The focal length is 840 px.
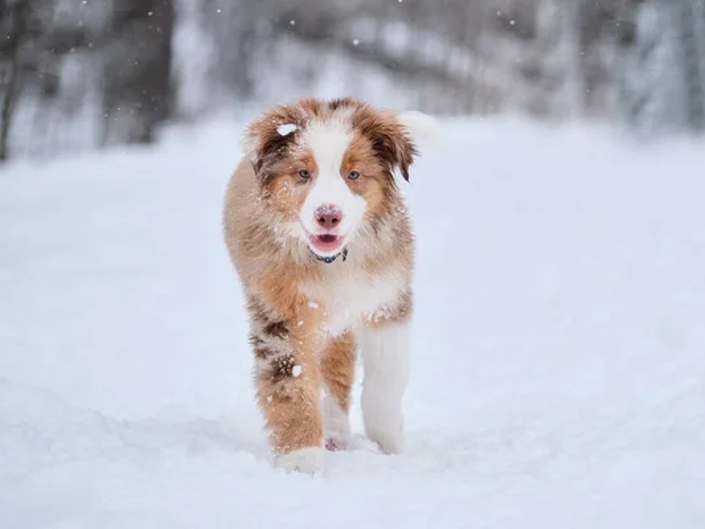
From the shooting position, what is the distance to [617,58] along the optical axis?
55.9 ft

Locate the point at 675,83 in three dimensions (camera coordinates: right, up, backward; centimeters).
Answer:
(546, 305, -1419)

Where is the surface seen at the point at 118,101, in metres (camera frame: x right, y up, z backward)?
(-5.78, 4.03, -20.56)

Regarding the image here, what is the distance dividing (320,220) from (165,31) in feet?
59.1

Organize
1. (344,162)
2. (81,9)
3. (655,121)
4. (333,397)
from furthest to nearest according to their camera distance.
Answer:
(81,9) > (655,121) > (333,397) > (344,162)

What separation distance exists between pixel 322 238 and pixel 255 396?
93cm

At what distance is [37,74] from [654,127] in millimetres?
13537

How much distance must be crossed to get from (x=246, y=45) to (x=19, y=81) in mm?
6899

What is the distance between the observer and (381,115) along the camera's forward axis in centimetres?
434

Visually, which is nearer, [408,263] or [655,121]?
[408,263]

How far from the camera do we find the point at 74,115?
2073 cm

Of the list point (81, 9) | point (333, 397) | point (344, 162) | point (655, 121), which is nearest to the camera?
point (344, 162)

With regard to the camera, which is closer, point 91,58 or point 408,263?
point 408,263

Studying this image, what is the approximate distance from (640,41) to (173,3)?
11494 millimetres

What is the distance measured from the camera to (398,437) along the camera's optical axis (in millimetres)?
4656

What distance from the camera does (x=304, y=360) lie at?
414 centimetres

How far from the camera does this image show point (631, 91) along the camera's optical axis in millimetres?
15547

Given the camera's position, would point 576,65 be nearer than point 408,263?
No

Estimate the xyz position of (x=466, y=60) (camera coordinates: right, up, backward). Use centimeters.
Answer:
(336, 603, -2468)

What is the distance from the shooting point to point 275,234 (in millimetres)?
4257

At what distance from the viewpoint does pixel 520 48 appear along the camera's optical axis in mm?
24028

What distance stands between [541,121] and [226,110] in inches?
330

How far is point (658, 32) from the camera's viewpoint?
575 inches
